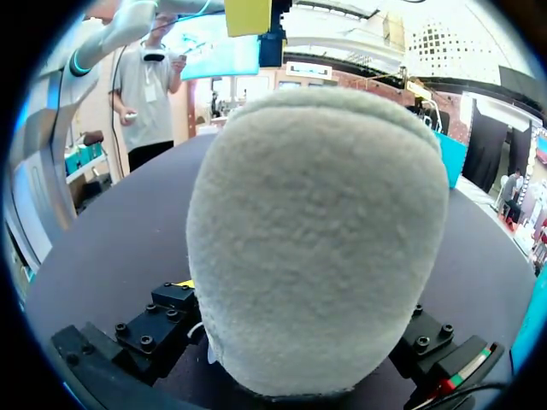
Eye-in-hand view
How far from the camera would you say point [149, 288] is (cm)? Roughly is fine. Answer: The camera is 11 cm from point [149, 288].
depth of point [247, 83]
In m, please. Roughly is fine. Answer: Roughly 4.05 m from the viewpoint.
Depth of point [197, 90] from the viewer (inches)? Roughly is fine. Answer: Approximately 134 in.
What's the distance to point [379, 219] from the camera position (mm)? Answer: Around 35 mm.
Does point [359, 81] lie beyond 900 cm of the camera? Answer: No
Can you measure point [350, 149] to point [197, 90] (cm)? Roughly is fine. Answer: Just about 502 cm.
